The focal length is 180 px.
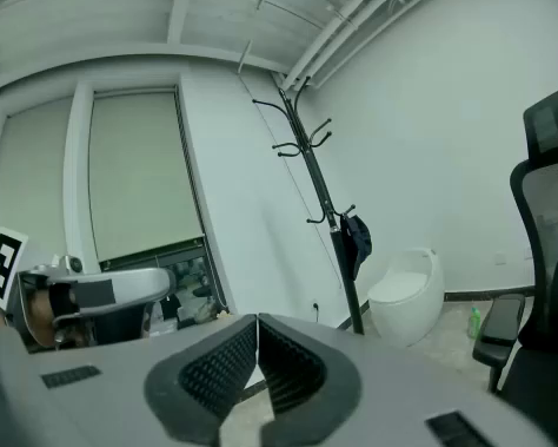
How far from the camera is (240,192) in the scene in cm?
125.0

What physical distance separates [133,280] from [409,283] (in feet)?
5.05

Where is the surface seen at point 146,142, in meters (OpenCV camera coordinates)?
(-1.012, -0.653, 1.100)

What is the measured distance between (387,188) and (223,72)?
1.98m

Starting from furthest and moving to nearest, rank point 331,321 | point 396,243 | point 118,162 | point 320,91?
point 320,91, point 396,243, point 331,321, point 118,162

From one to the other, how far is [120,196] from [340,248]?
1.41m

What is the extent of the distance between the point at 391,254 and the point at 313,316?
1055mm

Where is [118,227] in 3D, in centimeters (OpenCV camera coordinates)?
(-107.2, 1.5, 91.7)

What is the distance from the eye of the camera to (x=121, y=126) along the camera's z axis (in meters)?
1.00

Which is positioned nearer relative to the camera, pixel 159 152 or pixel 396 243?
pixel 159 152

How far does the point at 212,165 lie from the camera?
1.17m

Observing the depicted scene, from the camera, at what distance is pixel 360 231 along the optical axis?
0.79 m

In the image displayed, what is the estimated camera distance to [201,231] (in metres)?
1.23

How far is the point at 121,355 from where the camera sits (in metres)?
0.04

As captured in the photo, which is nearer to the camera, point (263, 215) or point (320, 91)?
point (263, 215)

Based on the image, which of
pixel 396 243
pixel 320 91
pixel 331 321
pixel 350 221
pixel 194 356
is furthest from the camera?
pixel 320 91

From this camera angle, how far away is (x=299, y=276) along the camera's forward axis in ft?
4.51

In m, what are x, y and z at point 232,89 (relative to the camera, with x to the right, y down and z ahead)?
(-0.404, -1.279, 1.428)

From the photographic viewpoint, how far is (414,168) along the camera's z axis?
1.40 m

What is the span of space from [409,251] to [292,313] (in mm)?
1079

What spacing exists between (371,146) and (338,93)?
72.9 centimetres

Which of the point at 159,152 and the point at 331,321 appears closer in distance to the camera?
the point at 159,152

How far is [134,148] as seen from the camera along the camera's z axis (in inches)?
41.12
